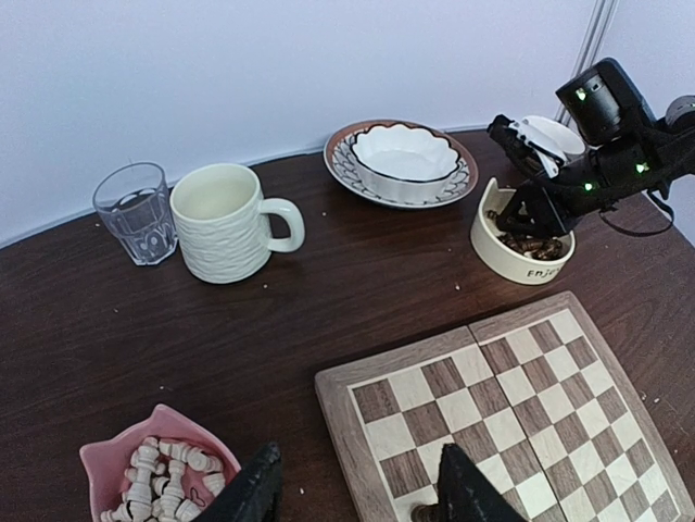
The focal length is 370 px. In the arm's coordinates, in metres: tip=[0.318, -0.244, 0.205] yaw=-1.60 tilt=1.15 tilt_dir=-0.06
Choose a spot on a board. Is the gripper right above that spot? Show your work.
Board: pixel (527, 386)
Spot straight below the gripper: (343, 510)
Gap right in the image ~ 0.155 m
Gap up in the image ~ 0.092 m
Image right, in the arm's axes = (cos(yaw), sin(yaw)) = (cos(-1.60), sin(-1.60)) = (-0.029, -1.000)
Image up, in the arm's axes = (-sin(yaw), cos(yaw)) = (1.000, -0.029)
Move = gap right * image right + gap up * image up = 0.155 * (-0.029, -1.000) + 0.092 * (1.000, -0.029) = (0.088, -0.158) m
Target = tip + move = (0.318, -0.244) + (0.088, -0.158) = (0.406, -0.402) m
Distance to move = sqrt(0.088**2 + (-0.158)**2) = 0.181 m
Lined up (within 0.02 m)? 0.181 >= 0.02, so no
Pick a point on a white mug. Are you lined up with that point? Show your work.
White mug: pixel (235, 236)
Spot straight below the gripper: (343, 510)
Gap right in the image ~ -0.107 m
Gap up in the image ~ 0.215 m
Image right, in the arm's axes = (cos(yaw), sin(yaw)) = (cos(-1.60), sin(-1.60)) = (-0.029, -1.000)
Image up, in the arm's axes = (-sin(yaw), cos(yaw)) = (1.000, -0.029)
Move = gap right * image right + gap up * image up = -0.107 * (-0.029, -1.000) + 0.215 * (1.000, -0.029) = (0.218, 0.101) m
Target = tip + move = (0.318, -0.244) + (0.218, 0.101) = (0.536, -0.143) m
Distance to move = sqrt(0.218**2 + 0.101**2) = 0.240 m
Lined up (within 0.02 m)? 0.240 >= 0.02, so no
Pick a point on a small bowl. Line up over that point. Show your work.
Small bowl: pixel (406, 163)
Spot straight below the gripper: (343, 510)
Gap right in the image ~ 0.074 m
Gap up in the image ~ 0.412 m
Image right, in the arm's axes = (cos(yaw), sin(yaw)) = (cos(-1.60), sin(-1.60)) = (-0.029, -1.000)
Image up, in the arm's axes = (-sin(yaw), cos(yaw)) = (1.000, -0.029)
Move = gap right * image right + gap up * image up = 0.074 * (-0.029, -1.000) + 0.412 * (1.000, -0.029) = (0.410, -0.086) m
Target = tip + move = (0.318, -0.244) + (0.410, -0.086) = (0.728, -0.330) m
Distance to move = sqrt(0.410**2 + (-0.086)**2) = 0.419 m
Lined up already (within 0.02 m)? 0.419 >= 0.02, so no
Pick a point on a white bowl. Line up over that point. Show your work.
White bowl: pixel (519, 269)
Spot straight below the gripper: (343, 510)
Gap right in the image ~ 0.184 m
Gap up in the image ~ 0.229 m
Image right, in the arm's axes = (cos(yaw), sin(yaw)) = (cos(-1.60), sin(-1.60)) = (-0.029, -1.000)
Image up, in the arm's axes = (-sin(yaw), cos(yaw)) = (1.000, -0.029)
Move = gap right * image right + gap up * image up = 0.184 * (-0.029, -1.000) + 0.229 * (1.000, -0.029) = (0.224, -0.191) m
Target = tip + move = (0.318, -0.244) + (0.224, -0.191) = (0.542, -0.435) m
Distance to move = sqrt(0.224**2 + (-0.191)**2) = 0.294 m
Lined up already (within 0.02 m)? 0.294 >= 0.02, so no
